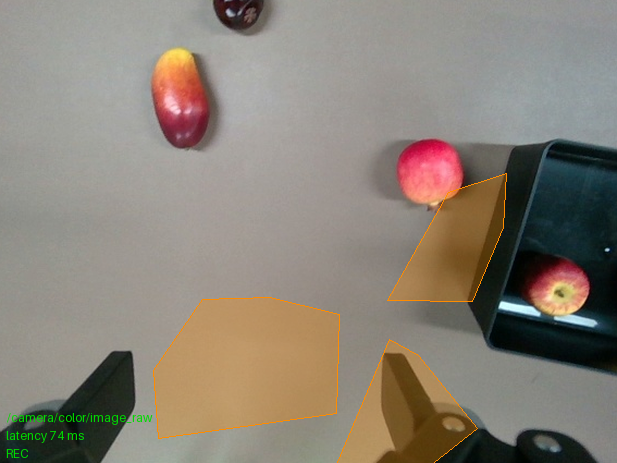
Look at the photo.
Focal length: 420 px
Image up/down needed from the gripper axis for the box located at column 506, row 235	up
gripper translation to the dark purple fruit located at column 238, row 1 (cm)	4 left; 28 up; 34 forward
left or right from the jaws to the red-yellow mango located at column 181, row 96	left
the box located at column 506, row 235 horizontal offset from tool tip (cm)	27 right
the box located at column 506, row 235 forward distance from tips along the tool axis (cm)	32
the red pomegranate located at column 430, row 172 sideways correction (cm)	18 right
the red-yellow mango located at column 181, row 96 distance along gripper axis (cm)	36
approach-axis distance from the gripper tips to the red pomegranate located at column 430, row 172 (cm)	32
